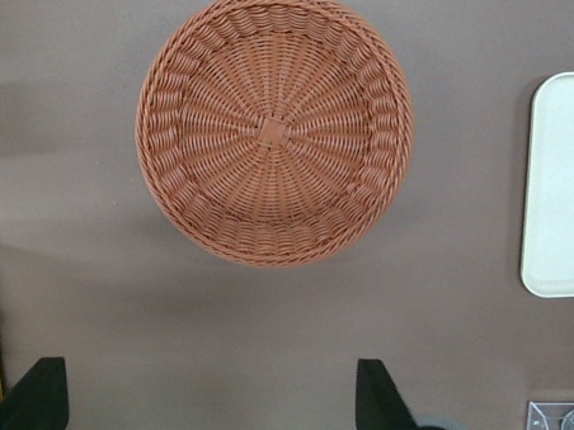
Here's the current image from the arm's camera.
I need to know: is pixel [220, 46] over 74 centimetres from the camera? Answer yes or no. No.
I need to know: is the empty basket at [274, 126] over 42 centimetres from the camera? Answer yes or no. Yes.
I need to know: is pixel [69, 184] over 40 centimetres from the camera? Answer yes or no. Yes.
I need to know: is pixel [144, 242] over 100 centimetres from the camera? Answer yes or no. No.
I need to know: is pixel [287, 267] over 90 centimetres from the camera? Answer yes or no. No.
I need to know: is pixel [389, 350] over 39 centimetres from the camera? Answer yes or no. Yes.
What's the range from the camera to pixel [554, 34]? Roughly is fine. It's about 56 centimetres away.
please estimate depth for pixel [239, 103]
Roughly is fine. Estimated at 55 centimetres.
